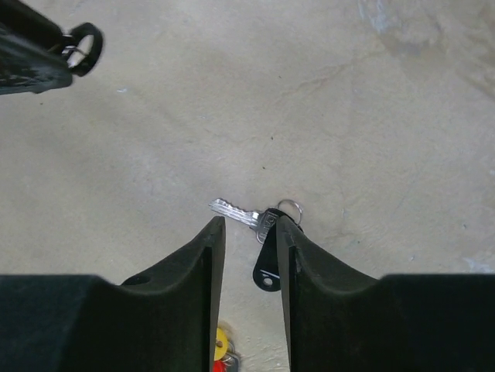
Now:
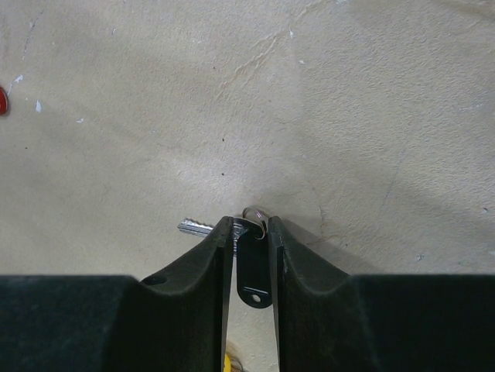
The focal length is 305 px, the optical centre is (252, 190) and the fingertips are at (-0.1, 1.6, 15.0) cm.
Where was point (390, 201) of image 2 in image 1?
[400, 211]
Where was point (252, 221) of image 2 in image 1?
[286, 212]
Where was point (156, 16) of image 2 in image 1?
[235, 20]
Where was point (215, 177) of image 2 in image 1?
[255, 169]
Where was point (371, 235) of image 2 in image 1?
[380, 236]
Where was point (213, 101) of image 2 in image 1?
[271, 104]
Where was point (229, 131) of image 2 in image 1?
[279, 132]
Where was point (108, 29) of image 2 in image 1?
[182, 16]
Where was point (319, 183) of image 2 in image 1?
[347, 188]
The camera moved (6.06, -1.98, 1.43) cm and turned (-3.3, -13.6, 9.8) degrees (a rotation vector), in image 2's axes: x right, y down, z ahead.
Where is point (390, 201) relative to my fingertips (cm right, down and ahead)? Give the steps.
Same point in image 1: (400, 211)
Lens distortion: small
Corrected for the turn = (400, 211) rotated by (3.3, 13.6, -9.8) degrees = (503, 159)
Disparity in x = 503 - 390 = 113 px
Pixels from centre = 503 - 252 = 251 px
Depth = (focal length × move right - pixels from centre × move ahead) / disparity = (305 × 6.06 - 251 × 1.43) / 113 = (1848.3 - 358.93) / 113 = 1489.37 / 113 = 13.2 cm
Right of the camera = (x - centre x) × depth / focal length = (390 - 252) × 13.2 / 305 = 6.0 cm
Down from the camera = (y - centre y) × depth / focal length = (201 - 190) × 13.2 / 305 = 0.5 cm
Offset = (right, down, depth) - fingertips = (6.0, 0.5, 13.2) - (-0.1, 1.6, 15.0) = (6.1, -1.1, -1.8) cm
Would the fingertips close on that exact spot? no
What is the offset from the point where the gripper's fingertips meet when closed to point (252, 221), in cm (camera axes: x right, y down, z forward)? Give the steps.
Same point in image 1: (286, 212)
Lens distortion: small
Corrected for the turn = (286, 212) rotated by (3.3, 13.6, -9.8) degrees = (364, 182)
Disparity in x = 364 - 252 = 112 px
Pixels from centre = 364 - 252 = 112 px
Depth = (focal length × move right - pixels from centre × move ahead) / disparity = (305 × 6.06 - 112 × 1.43) / 112 = (1848.3 - 160.16) / 112 = 1688.14 / 112 = 15.1 cm
Right of the camera = (x - centre x) × depth / focal length = (252 - 252) × 15.1 / 305 = 0.0 cm
Down from the camera = (y - centre y) × depth / focal length = (221 - 190) × 15.1 / 305 = 1.5 cm
Offset = (right, down, depth) - fingertips = (0.0, 1.5, 15.1) - (-0.1, 1.6, 15.0) = (0.1, -0.1, 0.1) cm
Would the fingertips close on that exact spot? yes
